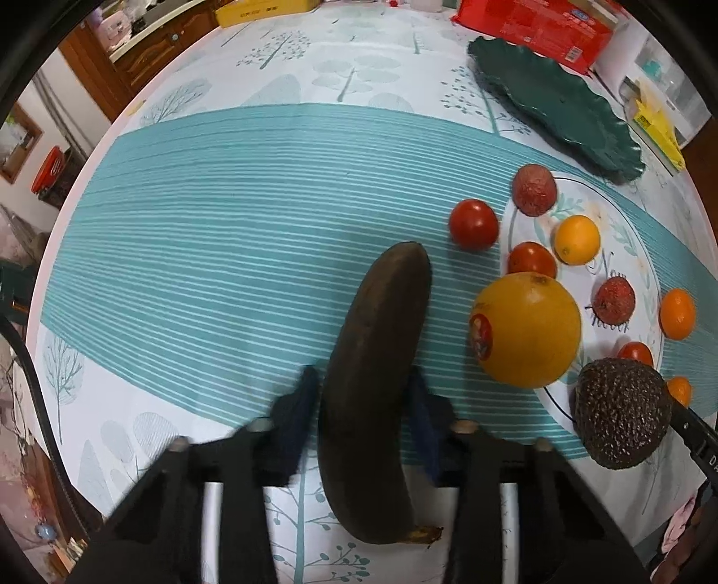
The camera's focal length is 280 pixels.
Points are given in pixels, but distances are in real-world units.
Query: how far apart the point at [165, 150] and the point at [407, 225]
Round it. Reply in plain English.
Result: Looks like 22cm.
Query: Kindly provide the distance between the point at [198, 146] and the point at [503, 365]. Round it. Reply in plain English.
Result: Around 25cm, point to point.
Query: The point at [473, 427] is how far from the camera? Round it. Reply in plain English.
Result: Approximately 8cm.
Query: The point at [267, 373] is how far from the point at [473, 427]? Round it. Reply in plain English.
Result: Around 10cm.
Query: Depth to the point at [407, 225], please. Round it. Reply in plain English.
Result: It's roughly 15cm from the lens.
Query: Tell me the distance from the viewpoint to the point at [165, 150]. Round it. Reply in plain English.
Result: Depth: 17cm.
